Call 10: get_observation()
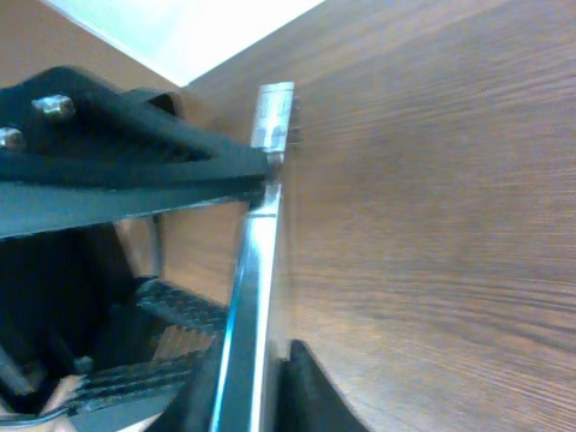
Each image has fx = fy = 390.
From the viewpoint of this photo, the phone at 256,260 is 88 millimetres away.
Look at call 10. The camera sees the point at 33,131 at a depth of 95 millimetres.
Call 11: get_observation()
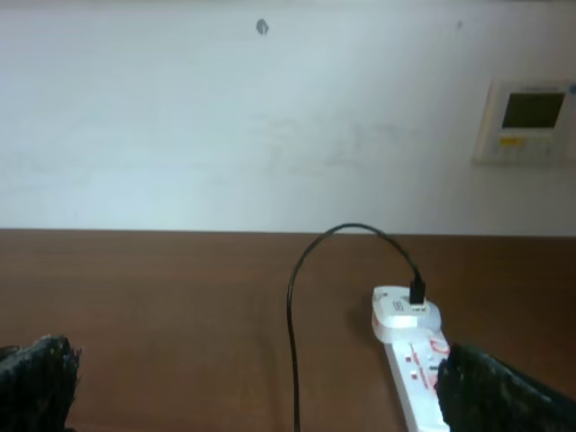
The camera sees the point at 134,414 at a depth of 367 millimetres.
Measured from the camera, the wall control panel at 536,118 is 620 millimetres away.
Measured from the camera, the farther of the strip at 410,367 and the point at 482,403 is the strip at 410,367.
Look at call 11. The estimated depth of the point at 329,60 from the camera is 581 millimetres.
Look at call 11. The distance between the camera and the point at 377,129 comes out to 629 millimetres.
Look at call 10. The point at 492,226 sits 272 millimetres from the camera.
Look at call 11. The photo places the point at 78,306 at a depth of 503 millimetres.
